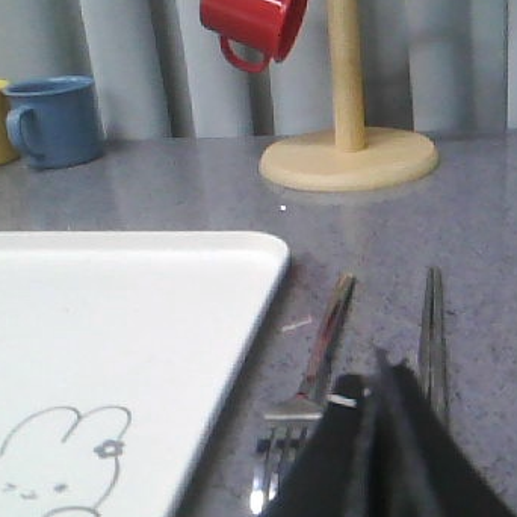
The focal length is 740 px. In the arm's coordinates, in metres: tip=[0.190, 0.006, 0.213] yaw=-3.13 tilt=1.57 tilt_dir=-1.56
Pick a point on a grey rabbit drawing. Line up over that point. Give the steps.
Grey rabbit drawing: at (55, 469)
Going straight down, the gripper lands: below the image
Gap right in the image ≈ -0.129 m
Gap up in the image ≈ 0.132 m
Image right, in the arm's axes = (cos(yaw), sin(yaw)) = (cos(-3.13), sin(-3.13)) = (-1.000, -0.012)
Image up, in the arm's axes = (-sin(yaw), cos(yaw)) = (0.012, -1.000)
Move = gap right × image right + gap up × image up = -0.129 × (-1.000, -0.012) + 0.132 × (0.012, -1.000) = (0.131, -0.130) m
New position = tip + move = (0.190, 0.006) + (0.131, -0.130) = (0.321, -0.124) m
Length of the move = √(0.131² + (-0.130)²) = 0.185 m
Already lined up (within 0.02 m)? 0.185 ≥ 0.02, so no
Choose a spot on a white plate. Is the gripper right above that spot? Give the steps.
White plate: at (64, 363)
Going straight down, the gripper lands: below the image
Gap right in the image ≈ -0.154 m
Gap up in the image ≈ 0.204 m
Image right, in the arm's axes = (cos(yaw), sin(yaw)) = (cos(-3.13), sin(-3.13)) = (-1.000, -0.012)
Image up, in the arm's axes = (-sin(yaw), cos(yaw)) = (0.012, -1.000)
Move = gap right × image right + gap up × image up = -0.154 × (-1.000, -0.012) + 0.204 × (0.012, -1.000) = (0.156, -0.202) m
New position = tip + move = (0.190, 0.006) + (0.156, -0.202) = (0.346, -0.196) m
Length of the move = √(0.156² + (-0.202)²) = 0.255 m
Lined up (within 0.02 m)? 0.255 ≥ 0.02, so no
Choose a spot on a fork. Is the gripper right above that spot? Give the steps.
Fork: at (289, 419)
Going straight down, the gripper lands: below the image
Gap right in the image ≈ -0.044 m
Gap up in the image ≈ 0.153 m
Image right, in the arm's axes = (cos(yaw), sin(yaw)) = (cos(-3.13), sin(-3.13)) = (-1.000, -0.012)
Image up, in the arm's axes = (-sin(yaw), cos(yaw)) = (0.012, -1.000)
Move = gap right × image right + gap up × image up = -0.044 × (-1.000, -0.012) + 0.153 × (0.012, -1.000) = (0.046, -0.152) m
New position = tip + move = (0.190, 0.006) + (0.046, -0.152) = (0.236, -0.146) m
Length of the move = √(0.046² + (-0.152)²) = 0.159 m
Lined up (within 0.02 m)? 0.159 ≥ 0.02, so no
